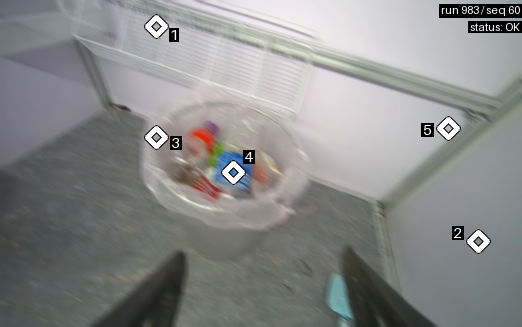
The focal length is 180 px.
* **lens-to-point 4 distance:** 30.5 cm
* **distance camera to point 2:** 40.2 cm
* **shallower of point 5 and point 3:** point 3
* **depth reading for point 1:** 53.6 cm
